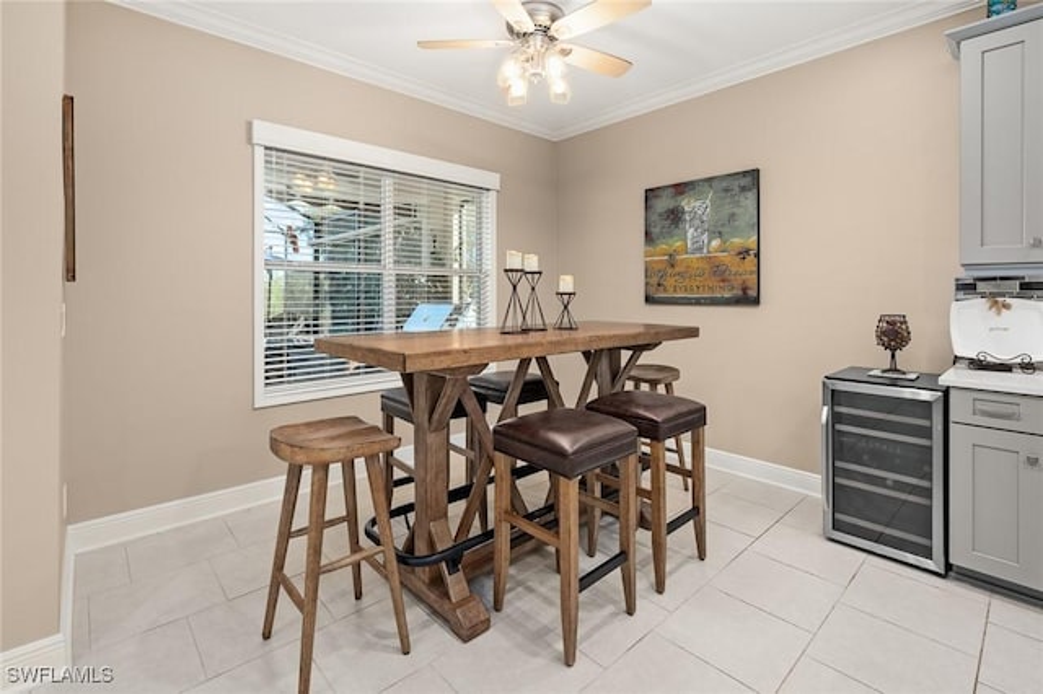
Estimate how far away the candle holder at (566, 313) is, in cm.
258.9
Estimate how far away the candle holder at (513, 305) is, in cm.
235.4
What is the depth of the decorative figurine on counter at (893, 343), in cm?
258.2
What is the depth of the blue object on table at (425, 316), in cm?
400.4
